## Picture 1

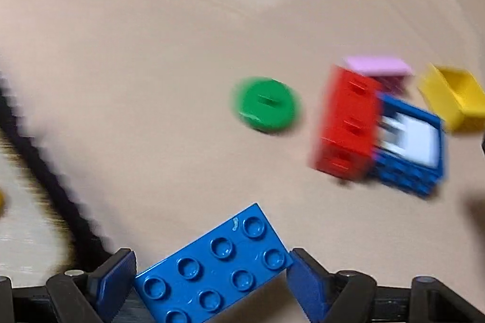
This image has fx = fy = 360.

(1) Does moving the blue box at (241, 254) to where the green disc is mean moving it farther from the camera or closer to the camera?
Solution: farther
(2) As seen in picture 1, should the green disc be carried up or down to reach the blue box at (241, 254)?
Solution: down
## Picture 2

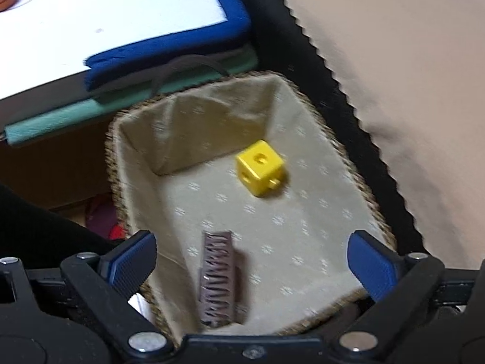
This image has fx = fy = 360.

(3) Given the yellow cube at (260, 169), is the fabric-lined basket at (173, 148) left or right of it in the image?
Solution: left
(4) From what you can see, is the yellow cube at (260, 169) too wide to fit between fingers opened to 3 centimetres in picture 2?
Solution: yep
